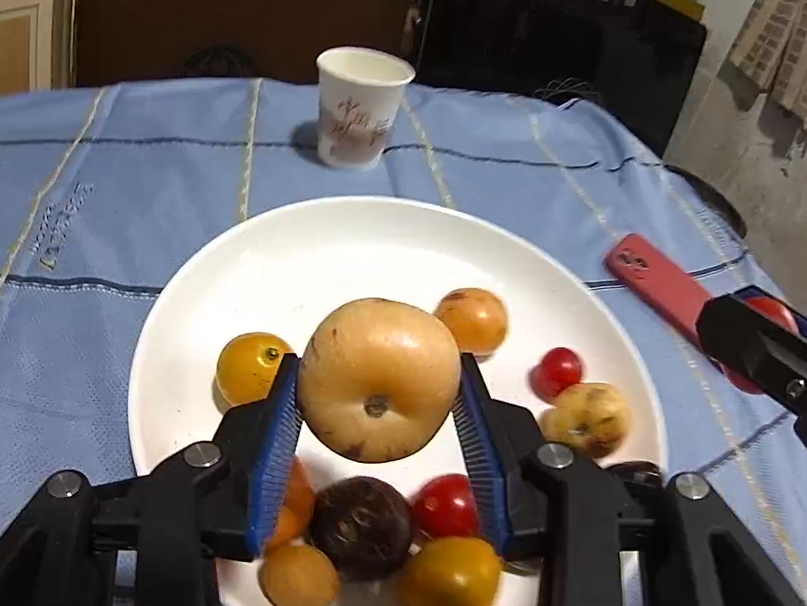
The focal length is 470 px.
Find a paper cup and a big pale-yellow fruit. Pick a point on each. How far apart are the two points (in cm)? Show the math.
Paper cup: pixel (363, 109), depth ≈ 32.9 cm
Big pale-yellow fruit: pixel (378, 379), depth ≈ 9.9 cm
Gap across the image ≈ 13.1 cm
Depth gap = 32.9 − 9.9 = 23.0 cm
Total distance = √(gap across the image² + depth gap²) = √(13.1² + 23.0²) = 26.5 cm
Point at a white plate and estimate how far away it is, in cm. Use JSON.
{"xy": [201, 299], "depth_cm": 21.4}
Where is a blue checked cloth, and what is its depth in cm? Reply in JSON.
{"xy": [4, 223], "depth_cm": 25.0}
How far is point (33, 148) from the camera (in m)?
0.315
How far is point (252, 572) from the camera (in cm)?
13.3
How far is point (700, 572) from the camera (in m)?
0.044
